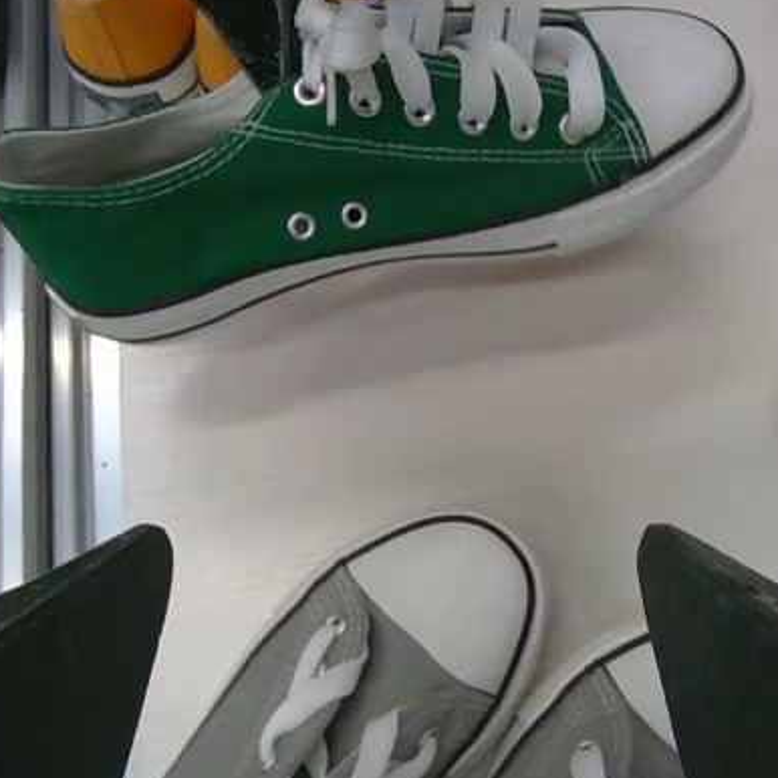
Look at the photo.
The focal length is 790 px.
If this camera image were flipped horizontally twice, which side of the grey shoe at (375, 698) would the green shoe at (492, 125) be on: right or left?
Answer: Right.
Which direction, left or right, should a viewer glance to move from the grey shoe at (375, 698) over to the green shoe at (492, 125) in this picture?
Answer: Right.
